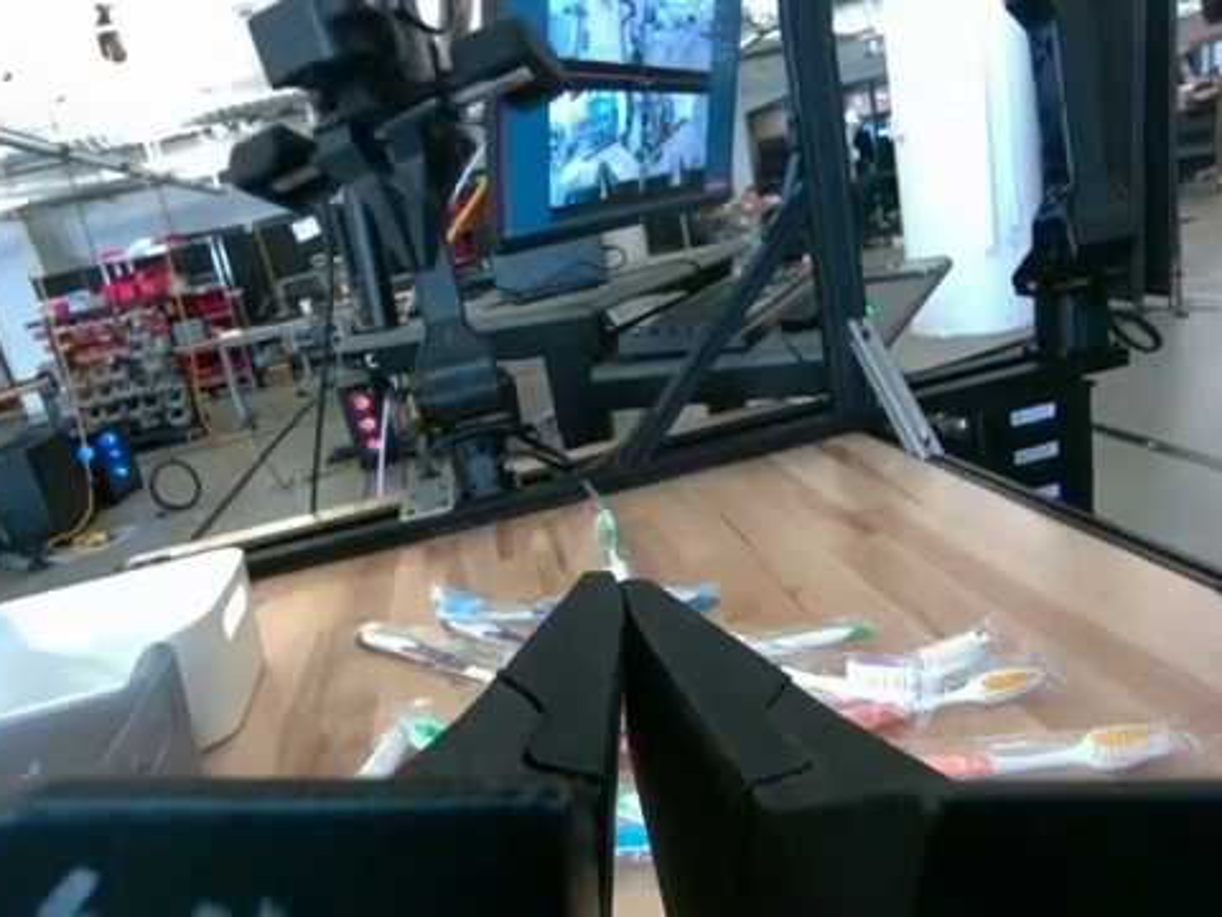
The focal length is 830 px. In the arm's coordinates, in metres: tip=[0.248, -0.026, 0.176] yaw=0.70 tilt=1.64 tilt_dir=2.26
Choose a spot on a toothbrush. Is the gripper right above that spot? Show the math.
Toothbrush: pixel (1116, 747)
Where the gripper would land: below the image
Gap right in the image ≈ 0.176 m
Gap up in the image ≈ 0.176 m
Image right, in the arm's axes = (cos(yaw), sin(yaw)) = (cos(0.70), sin(0.70)) = (0.765, 0.644)
Image up, in the arm's axes = (-sin(yaw), cos(yaw)) = (-0.644, 0.765)
Move = gap right * image right + gap up * image up = 0.176 * (0.765, 0.644) + 0.176 * (-0.644, 0.765) = (0.021, 0.248) m
Target = tip + move = (0.248, -0.026) + (0.021, 0.248) = (0.269, 0.222) m
Length of the move = sqrt(0.021^2 + 0.248^2) = 0.249 m
Lined up (within 0.02 m)? 0.249 >= 0.02, so no
